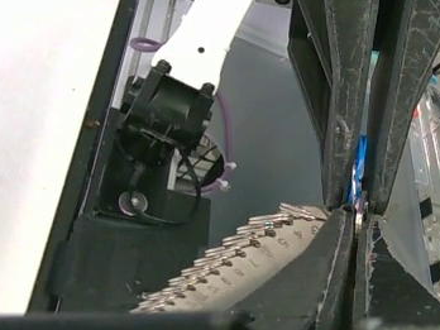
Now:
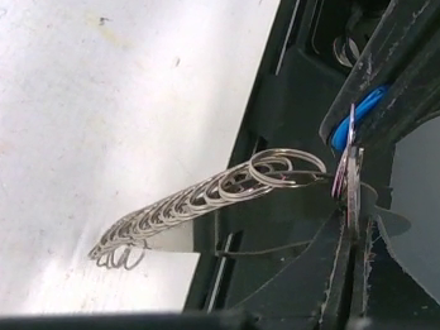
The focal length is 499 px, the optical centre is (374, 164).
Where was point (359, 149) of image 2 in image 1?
moved
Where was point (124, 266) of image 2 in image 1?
out of view
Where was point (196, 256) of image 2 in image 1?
out of view
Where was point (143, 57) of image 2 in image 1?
out of view
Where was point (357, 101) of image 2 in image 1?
moved
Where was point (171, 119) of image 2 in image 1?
out of view
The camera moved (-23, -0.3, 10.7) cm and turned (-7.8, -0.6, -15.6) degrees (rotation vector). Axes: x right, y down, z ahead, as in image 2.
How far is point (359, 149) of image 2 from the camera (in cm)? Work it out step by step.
In image 1: it moved, so can't triangulate
Depth by eye ≈ 13.1 cm
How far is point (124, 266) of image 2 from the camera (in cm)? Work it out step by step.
In image 1: out of view, so can't triangulate
Depth by eye ≈ 28.7 cm
